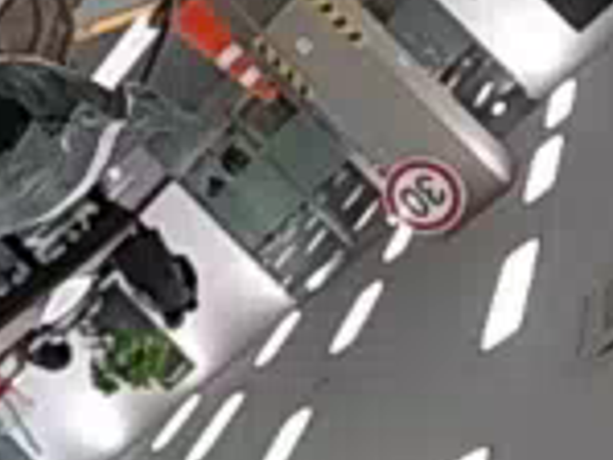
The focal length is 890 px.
### How much distance separates the camera from the point at column 236, row 174? Answer in a sentence.
That's 26.7 ft.

### how far is the point at column 417, row 39 from the point at column 310, row 223 in real life
Answer in a sentence.
It's about 6.5 ft.

### Could you work out the distance between the point at column 343, row 215 and the point at column 569, row 363? Tell me briefly.
Looks like 14.7 ft.

### What's the z-distance of the point at column 417, row 39 from the camera? Tell me briefly.
Roughly 27.1 ft.

### Report the depth value at the point at column 368, row 137. Tell me briefly.
25.4 ft.

### Range to the point at column 310, row 273? Answer in a sentence.
I'd say 28.5 ft.

### For this image, determine the depth of the point at column 569, row 363. Answer in a sentence.
The camera is 13.3 ft from the point at column 569, row 363.

### please estimate depth for the point at column 310, row 223
Tell me briefly.
Somewhere near 27.4 ft.

